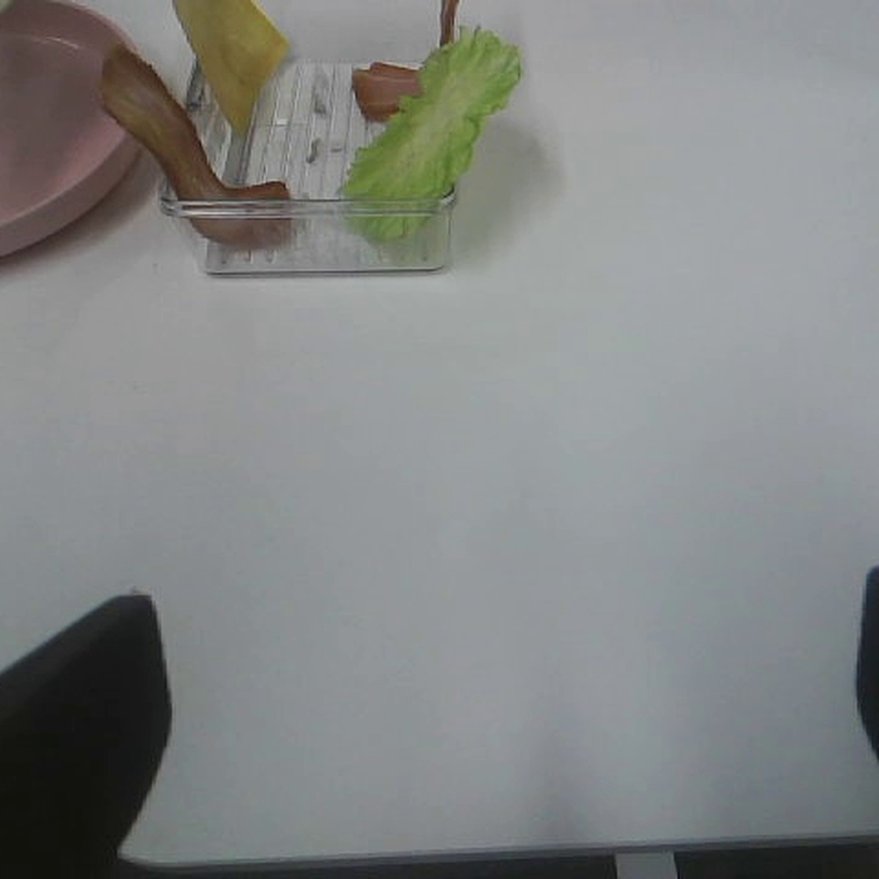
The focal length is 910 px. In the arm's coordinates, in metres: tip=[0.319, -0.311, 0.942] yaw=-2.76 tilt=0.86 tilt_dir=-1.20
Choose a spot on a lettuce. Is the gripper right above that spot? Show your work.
Lettuce: at (416, 160)
Going straight down, the gripper lands at: (473, 805)
Error right in the image ≈ -0.030 m
Error up in the image ≈ 0.282 m
Image right, in the arm's axes = (cos(yaw), sin(yaw)) = (cos(-2.76), sin(-2.76)) = (-0.928, -0.372)
Image up, in the arm's axes = (-sin(yaw), cos(yaw)) = (0.372, -0.928)
Move = error right * image right + error up * image up = -0.030 * (-0.928, -0.372) + 0.282 * (0.372, -0.928) = (0.133, -0.251) m
Target = tip + move = (0.319, -0.311) + (0.133, -0.251) = (0.452, -0.562) m
Length of the move = sqrt(0.133^2 + (-0.251)^2) = 0.284 m
Lined up (within 0.02 m)? 0.284 >= 0.02, so no
